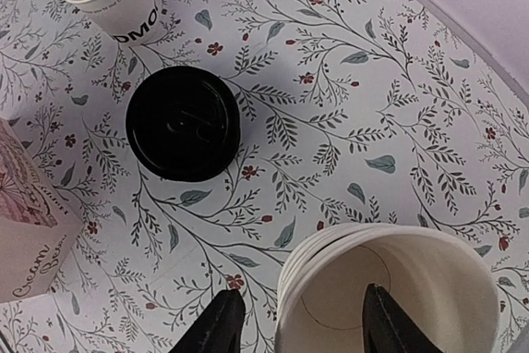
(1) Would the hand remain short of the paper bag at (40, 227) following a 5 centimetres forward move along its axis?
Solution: Yes
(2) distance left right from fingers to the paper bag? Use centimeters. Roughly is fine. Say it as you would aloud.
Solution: Left twenty-three centimetres
